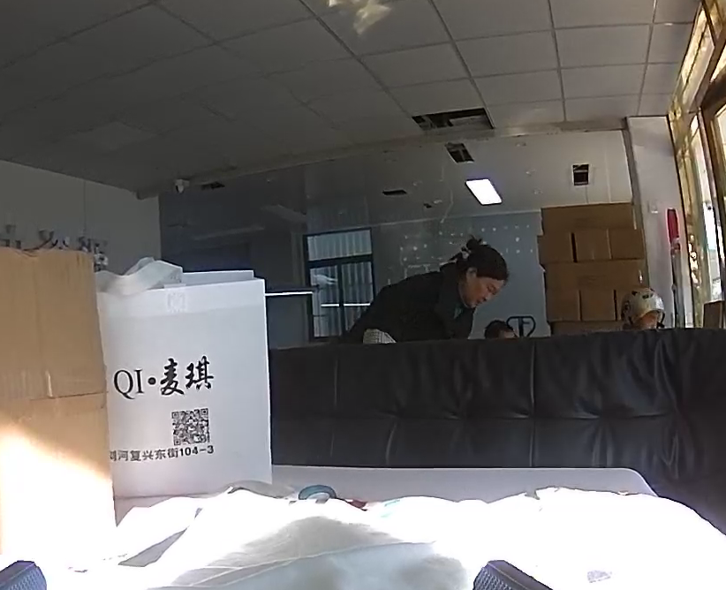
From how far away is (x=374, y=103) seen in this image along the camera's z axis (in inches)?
172.55

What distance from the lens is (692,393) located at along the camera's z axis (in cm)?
136.7

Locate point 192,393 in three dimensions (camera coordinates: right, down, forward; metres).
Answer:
(-0.185, 0.106, 0.696)

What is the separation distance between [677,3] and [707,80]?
53.4 centimetres

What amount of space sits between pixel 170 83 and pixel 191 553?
12.431 feet

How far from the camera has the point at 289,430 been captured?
5.908 feet

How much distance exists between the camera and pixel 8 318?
0.494 metres

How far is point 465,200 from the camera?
5.673m

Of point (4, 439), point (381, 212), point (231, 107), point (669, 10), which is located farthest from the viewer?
point (381, 212)

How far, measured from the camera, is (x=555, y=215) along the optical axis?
12.593 feet

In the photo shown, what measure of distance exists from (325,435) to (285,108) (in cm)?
312.5

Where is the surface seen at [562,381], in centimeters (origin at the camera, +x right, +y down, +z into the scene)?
(47.8, 19.0, 152.1)

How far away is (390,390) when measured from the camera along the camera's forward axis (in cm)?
169.6

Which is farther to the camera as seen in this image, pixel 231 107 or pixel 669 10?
pixel 231 107

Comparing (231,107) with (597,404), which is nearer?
(597,404)

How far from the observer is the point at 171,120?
14.195 feet

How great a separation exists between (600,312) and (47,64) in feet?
10.947

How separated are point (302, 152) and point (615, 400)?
4.294m

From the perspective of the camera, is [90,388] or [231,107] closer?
[90,388]

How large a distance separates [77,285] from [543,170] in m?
5.244

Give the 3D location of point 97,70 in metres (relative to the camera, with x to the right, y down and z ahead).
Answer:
(-1.418, -1.314, 3.353)

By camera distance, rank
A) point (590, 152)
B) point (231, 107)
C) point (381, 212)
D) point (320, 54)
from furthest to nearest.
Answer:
1. point (381, 212)
2. point (590, 152)
3. point (231, 107)
4. point (320, 54)

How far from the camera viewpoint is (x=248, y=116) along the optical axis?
4410 millimetres
